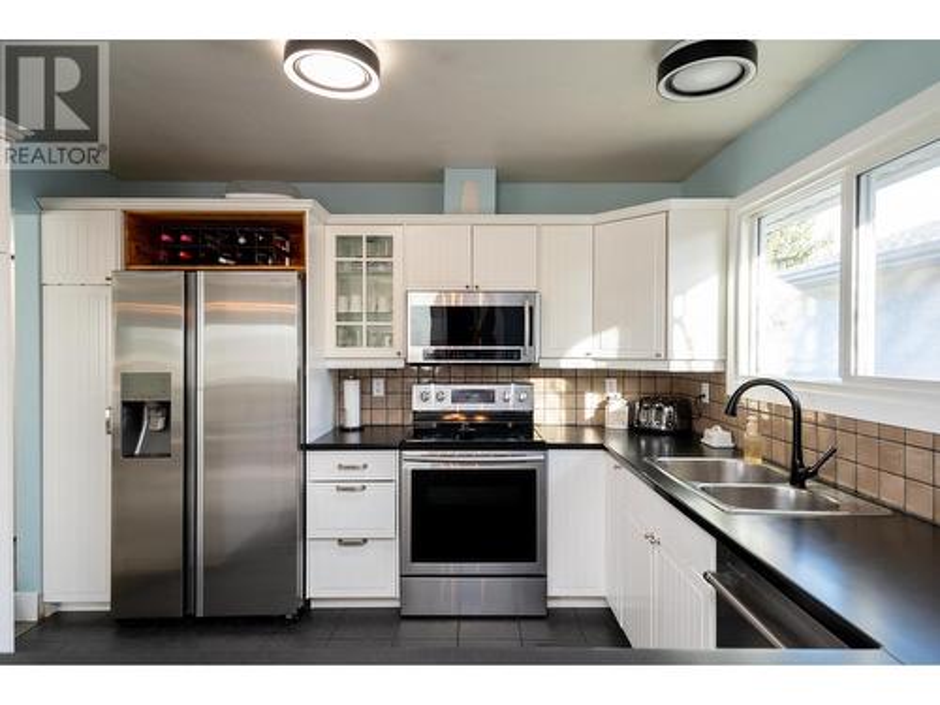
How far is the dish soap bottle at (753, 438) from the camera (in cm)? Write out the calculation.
Edge pixels: (752, 413), (752, 463)
Real span ~ 22.4 cm
Span in the image = 463 - 413 = 50 px
Focal length ~ 470 px
Distance = focal length * real span / span in the image = 470 * 22.4 / 50 = 210.6 cm
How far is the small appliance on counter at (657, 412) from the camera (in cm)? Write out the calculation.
Edge pixels: (630, 413), (692, 416)
Real span ~ 37.4 cm
Span in the image = sqrt((692 - 630)**2 + (416 - 413)**2) = 62 px
Distance = focal length * real span / span in the image = 470 * 37.4 / 62 = 283.5 cm
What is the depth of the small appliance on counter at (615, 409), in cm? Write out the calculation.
Edge pixels: (617, 393), (617, 430)
Real span ~ 22.8 cm
Span in the image = 430 - 393 = 37 px
Distance = focal length * real span / span in the image = 470 * 22.8 / 37 = 289.6 cm
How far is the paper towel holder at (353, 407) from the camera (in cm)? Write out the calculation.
Edge pixels: (351, 378), (351, 431)
Real span ~ 32.4 cm
Span in the image = 431 - 378 = 53 px
Distance = focal length * real span / span in the image = 470 * 32.4 / 53 = 287.3 cm
